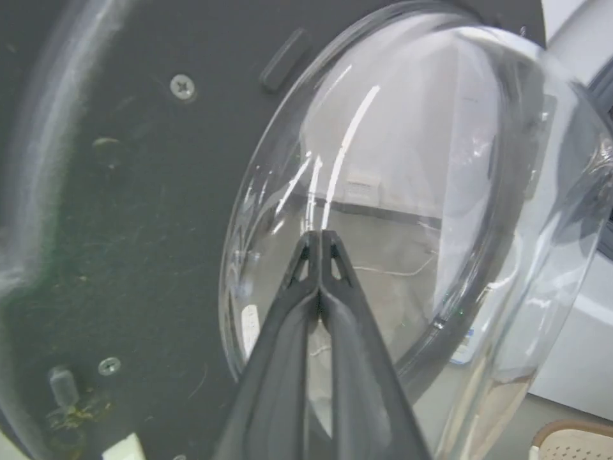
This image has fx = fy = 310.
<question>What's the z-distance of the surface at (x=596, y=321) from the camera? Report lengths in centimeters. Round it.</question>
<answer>40 centimeters</answer>
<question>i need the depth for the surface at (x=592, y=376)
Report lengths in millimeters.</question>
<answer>448 millimeters</answer>
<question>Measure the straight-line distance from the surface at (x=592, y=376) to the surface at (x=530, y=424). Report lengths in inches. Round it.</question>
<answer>6 inches</answer>
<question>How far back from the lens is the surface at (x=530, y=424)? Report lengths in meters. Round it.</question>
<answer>0.52 meters</answer>
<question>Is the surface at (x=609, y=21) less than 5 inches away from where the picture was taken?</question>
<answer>No</answer>
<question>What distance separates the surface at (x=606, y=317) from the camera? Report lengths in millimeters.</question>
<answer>397 millimeters</answer>
